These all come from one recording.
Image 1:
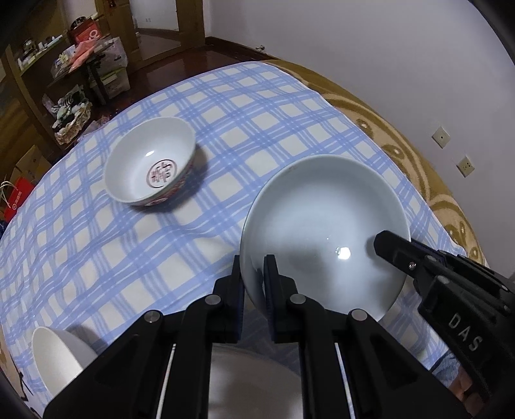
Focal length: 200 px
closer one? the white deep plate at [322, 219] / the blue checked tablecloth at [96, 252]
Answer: the white deep plate
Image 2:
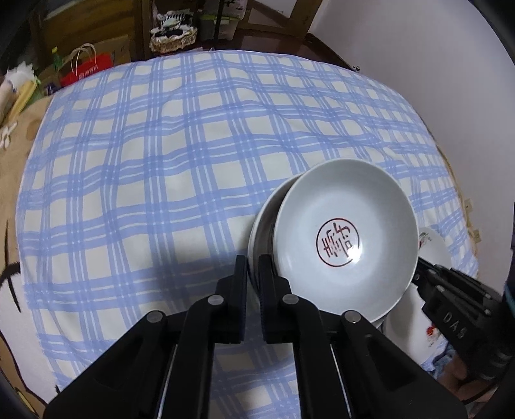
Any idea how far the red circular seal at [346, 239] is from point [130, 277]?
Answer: about 0.180 m
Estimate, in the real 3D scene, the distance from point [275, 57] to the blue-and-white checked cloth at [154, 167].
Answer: about 0.295 m
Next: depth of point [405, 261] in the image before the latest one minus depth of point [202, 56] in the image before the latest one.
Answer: about -1.240 m
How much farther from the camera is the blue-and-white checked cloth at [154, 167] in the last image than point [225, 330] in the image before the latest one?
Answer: 0.112 m
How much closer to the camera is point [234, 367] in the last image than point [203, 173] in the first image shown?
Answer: 0.098 m
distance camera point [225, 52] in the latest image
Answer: about 0.261 m
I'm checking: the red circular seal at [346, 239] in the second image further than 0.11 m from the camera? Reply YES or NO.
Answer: YES
